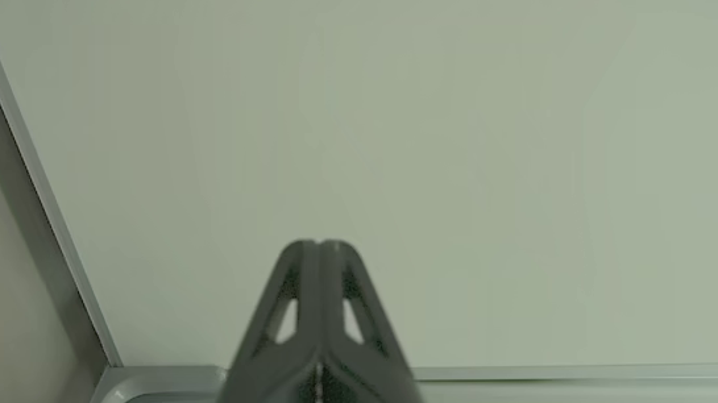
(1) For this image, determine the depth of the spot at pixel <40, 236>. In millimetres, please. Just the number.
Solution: 853
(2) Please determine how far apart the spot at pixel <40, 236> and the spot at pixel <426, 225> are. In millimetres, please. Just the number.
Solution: 526
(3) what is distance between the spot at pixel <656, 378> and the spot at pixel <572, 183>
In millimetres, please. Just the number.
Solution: 346
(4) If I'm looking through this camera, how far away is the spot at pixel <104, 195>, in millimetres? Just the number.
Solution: 744
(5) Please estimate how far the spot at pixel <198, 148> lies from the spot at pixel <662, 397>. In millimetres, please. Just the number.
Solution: 681
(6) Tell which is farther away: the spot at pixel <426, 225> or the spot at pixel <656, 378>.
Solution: spot at pixel <656, 378>
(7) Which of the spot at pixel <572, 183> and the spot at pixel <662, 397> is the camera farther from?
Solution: spot at pixel <662, 397>
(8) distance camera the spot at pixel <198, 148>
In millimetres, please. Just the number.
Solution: 706
